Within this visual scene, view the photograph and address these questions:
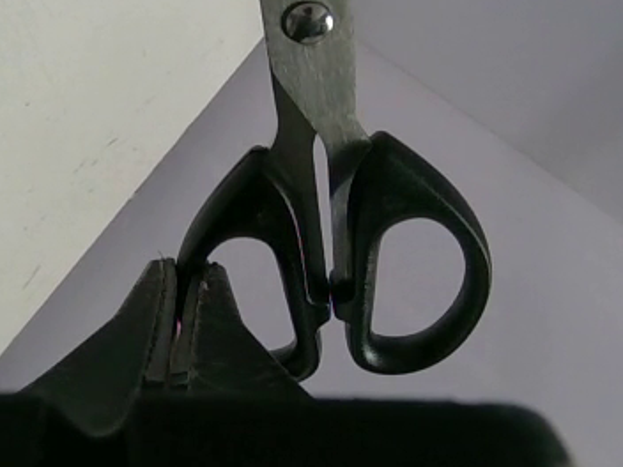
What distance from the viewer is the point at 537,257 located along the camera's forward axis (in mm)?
845

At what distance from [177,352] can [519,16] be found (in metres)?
0.640

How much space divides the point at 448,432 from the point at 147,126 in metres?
0.654

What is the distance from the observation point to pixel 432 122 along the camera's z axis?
0.864 metres

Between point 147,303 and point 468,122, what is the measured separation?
79.7 cm

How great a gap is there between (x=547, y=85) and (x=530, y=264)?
21.9 cm

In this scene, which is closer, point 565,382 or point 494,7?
point 494,7

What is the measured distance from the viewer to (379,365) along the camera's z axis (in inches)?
6.40

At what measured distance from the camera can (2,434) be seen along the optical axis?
0.034 meters

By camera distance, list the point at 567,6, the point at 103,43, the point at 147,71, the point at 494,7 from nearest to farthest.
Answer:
the point at 103,43, the point at 147,71, the point at 567,6, the point at 494,7

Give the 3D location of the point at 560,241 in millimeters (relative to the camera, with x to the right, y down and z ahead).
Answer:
(284, 8, 850)

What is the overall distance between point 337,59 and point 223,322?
55mm

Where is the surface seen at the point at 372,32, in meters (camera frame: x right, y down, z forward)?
(0.071, -0.239, 0.833)

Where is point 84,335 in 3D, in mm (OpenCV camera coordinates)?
(-259, 117, 772)

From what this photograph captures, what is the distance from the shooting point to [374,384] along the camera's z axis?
0.801m

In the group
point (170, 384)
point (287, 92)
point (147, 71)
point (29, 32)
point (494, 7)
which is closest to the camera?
point (170, 384)

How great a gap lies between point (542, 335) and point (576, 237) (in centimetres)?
12.2

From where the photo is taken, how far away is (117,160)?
644 mm

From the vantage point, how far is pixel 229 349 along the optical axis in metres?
0.095

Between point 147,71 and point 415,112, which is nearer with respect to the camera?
point 147,71

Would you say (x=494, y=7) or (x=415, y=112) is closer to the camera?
(x=494, y=7)

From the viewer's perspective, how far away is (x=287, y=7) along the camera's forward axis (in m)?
0.125

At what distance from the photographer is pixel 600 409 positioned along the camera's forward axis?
32.11 inches
